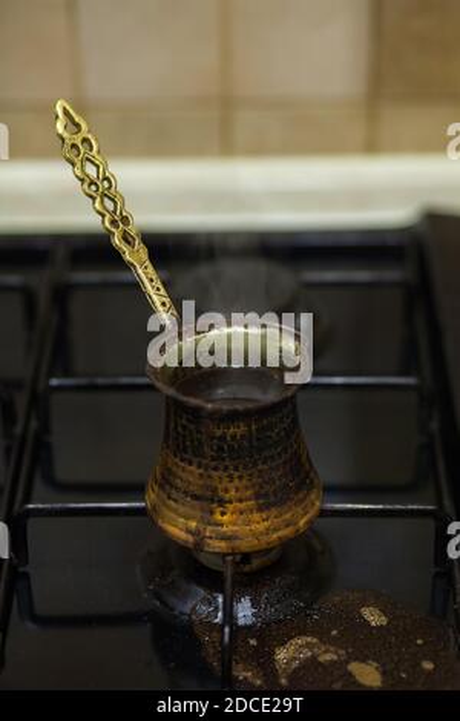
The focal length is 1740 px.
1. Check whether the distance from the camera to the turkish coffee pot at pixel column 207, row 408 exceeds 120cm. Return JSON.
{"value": false}
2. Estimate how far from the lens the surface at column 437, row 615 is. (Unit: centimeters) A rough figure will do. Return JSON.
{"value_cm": 73}
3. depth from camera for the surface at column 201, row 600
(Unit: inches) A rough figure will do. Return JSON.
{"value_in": 29}
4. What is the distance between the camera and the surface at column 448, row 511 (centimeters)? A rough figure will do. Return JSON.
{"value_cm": 75}
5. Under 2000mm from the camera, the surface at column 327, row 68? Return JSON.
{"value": true}
